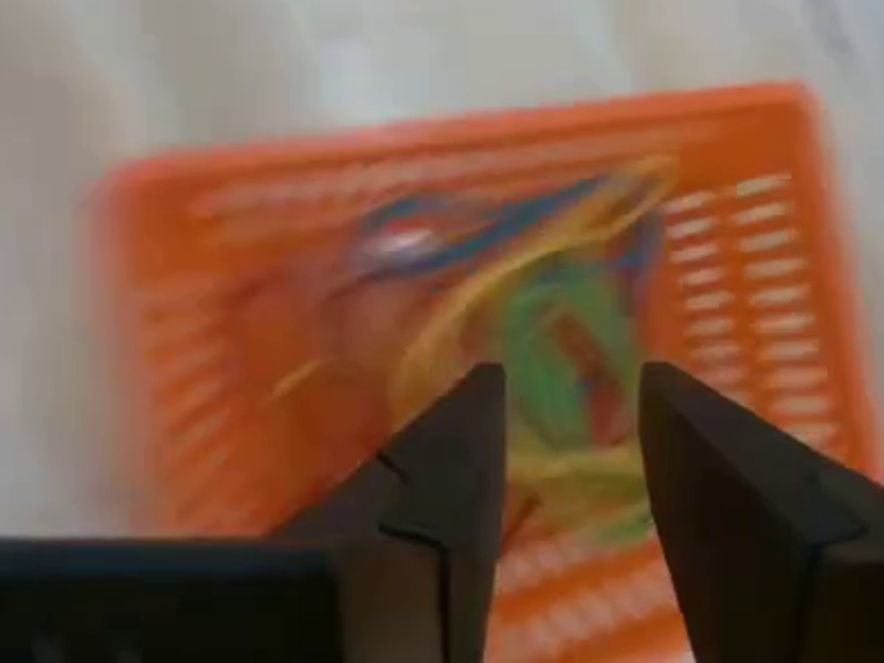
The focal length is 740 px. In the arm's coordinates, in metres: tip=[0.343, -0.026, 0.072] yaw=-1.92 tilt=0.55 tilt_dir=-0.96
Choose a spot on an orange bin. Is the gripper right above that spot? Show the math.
Orange bin: at (457, 159)
Where the gripper would land: (446, 366)
Error right in the picture ~ -0.005 m
Error up in the picture ~ 0.045 m
Picture right, in the arm's axes = (cos(yaw), sin(yaw)) = (cos(-1.92), sin(-1.92)) = (-0.342, -0.940)
Picture up, in the arm's axes = (-sin(yaw), cos(yaw)) = (0.940, -0.342)
Move = error right * picture right + error up * picture up = -0.005 * (-0.342, -0.940) + 0.045 * (0.940, -0.342) = (0.044, -0.011) m
Target = tip + move = (0.343, -0.026) + (0.044, -0.011) = (0.387, -0.037) m
Length of the move = sqrt(0.044**2 + (-0.011)**2) = 0.045 m
Lined up (within 0.02 m)? 0.045 >= 0.02, so no
